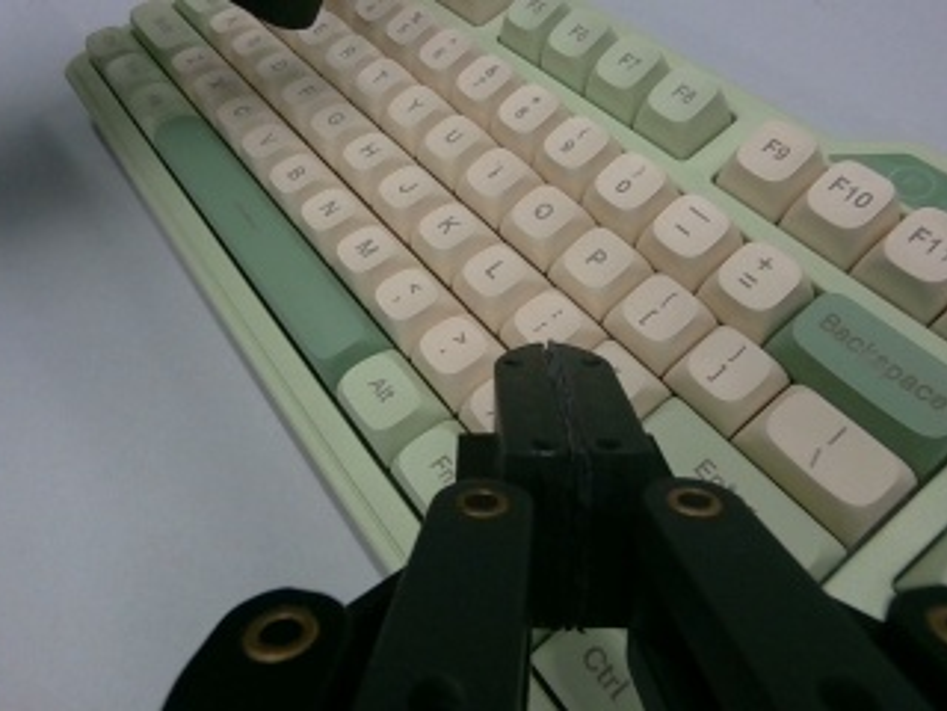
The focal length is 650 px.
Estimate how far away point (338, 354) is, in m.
0.15
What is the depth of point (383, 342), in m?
0.15
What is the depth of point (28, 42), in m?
0.30
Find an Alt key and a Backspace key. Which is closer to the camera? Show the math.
Alt key: pixel (380, 392), depth ≈ 14.0 cm
Backspace key: pixel (886, 380), depth ≈ 11.8 cm
Compare the depths: 11.8 < 14.0
Closer: Backspace key
